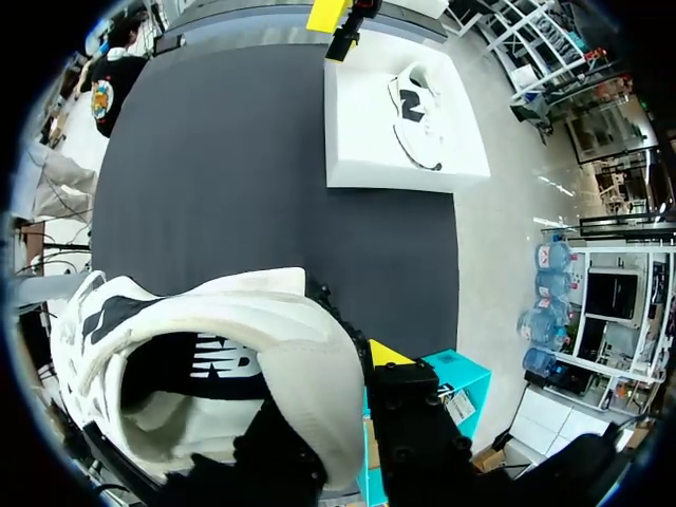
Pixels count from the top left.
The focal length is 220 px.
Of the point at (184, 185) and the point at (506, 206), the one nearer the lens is the point at (184, 185).
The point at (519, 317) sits 65.5 inches from the camera.
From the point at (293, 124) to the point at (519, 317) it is 90.8 inches.
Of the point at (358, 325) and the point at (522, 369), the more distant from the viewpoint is the point at (522, 369).
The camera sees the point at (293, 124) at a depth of 15.8 inches.
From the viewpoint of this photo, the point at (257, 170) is 15.2 inches away.
